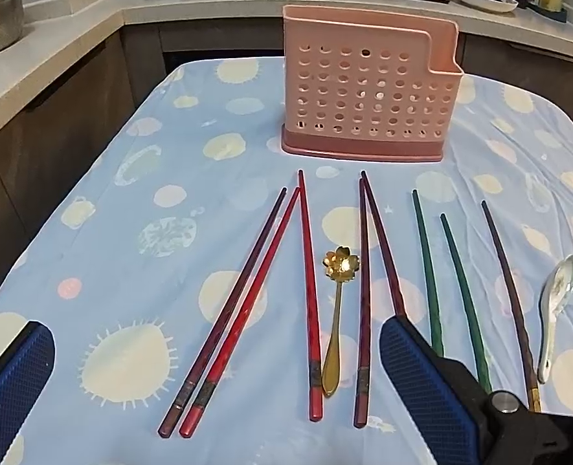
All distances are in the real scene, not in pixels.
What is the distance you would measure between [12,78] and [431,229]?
1.982ft

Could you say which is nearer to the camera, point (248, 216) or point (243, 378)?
point (243, 378)

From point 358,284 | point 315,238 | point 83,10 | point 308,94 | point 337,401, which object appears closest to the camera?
point 337,401

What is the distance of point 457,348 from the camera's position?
0.867 feet

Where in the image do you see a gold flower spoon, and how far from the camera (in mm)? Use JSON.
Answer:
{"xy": [336, 313], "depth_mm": 286}

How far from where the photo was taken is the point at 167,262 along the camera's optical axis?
0.309 m

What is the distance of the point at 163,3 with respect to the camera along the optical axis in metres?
0.760

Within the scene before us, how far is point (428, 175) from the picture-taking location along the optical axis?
408 mm

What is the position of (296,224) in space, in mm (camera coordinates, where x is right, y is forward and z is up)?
(9, 347, 7)

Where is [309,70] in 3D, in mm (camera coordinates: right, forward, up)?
(26, 359, 153)

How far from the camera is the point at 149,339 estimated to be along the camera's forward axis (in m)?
0.259

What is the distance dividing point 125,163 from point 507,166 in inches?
17.63

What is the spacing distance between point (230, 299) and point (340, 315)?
8.1cm

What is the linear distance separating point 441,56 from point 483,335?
0.297 m

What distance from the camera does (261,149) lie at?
0.428 metres

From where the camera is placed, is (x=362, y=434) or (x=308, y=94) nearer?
(x=362, y=434)

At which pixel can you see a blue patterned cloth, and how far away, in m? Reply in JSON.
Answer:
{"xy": [147, 289], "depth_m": 0.290}

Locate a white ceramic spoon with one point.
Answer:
(556, 307)

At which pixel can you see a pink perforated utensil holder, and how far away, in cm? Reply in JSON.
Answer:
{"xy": [368, 87], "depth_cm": 36.6}

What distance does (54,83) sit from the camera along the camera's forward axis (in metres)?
0.561

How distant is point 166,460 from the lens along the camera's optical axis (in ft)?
0.659
